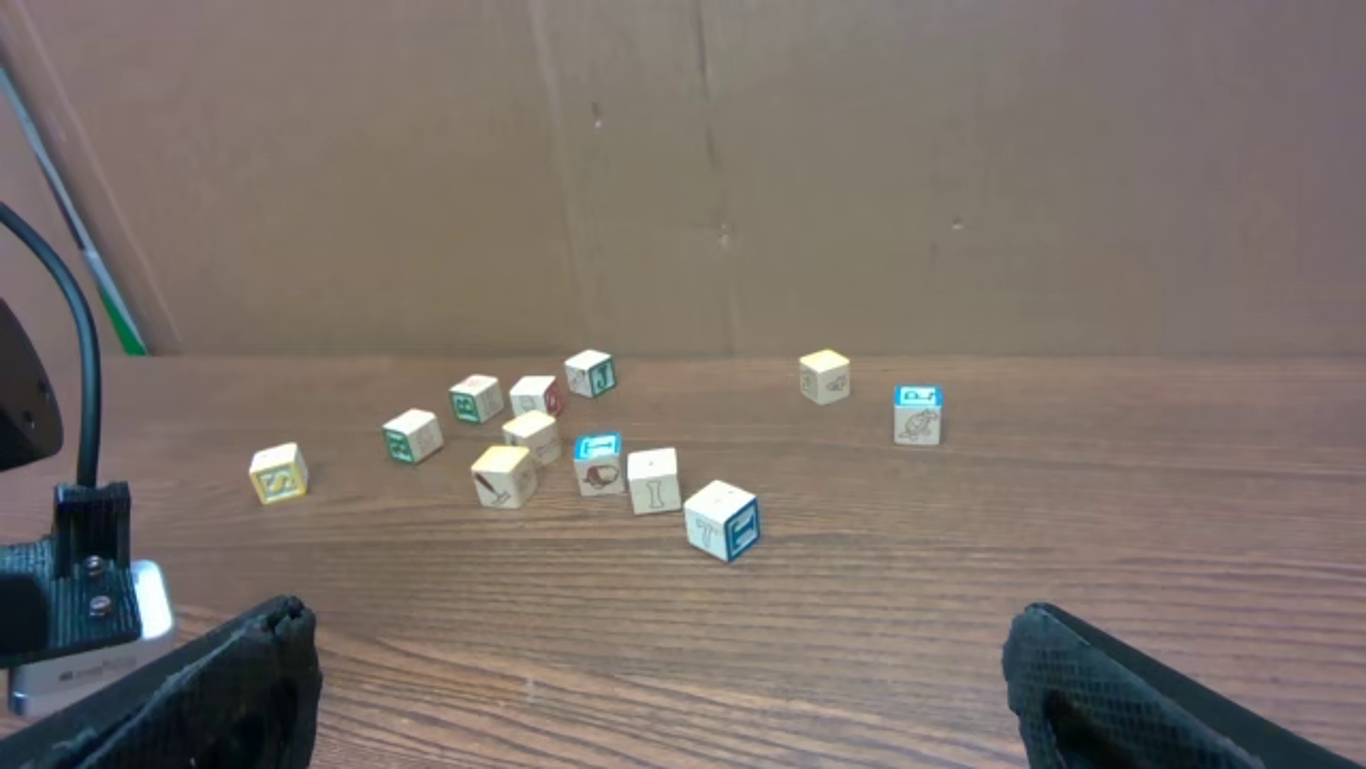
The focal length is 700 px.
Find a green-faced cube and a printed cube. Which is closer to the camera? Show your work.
Green-faced cube: at (415, 441), depth: about 53.6 cm
Printed cube: at (722, 505), depth: about 39.0 cm
Depths: 39.0 < 53.6
Closer to the camera: printed cube
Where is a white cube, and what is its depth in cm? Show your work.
Position in the image: (652, 466)
Edges: (650, 452), (658, 511)
Apparent size = sqrt((658 - 650)^2 + (511 - 452)^2) = 60 px
True size: about 3.8 cm
Distance from the camera = focal length * true size / apparent size = 700 * 3.8 / 60 = 44.3 cm
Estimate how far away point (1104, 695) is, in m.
0.075
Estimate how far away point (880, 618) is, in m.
0.339
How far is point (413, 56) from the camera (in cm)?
62.4
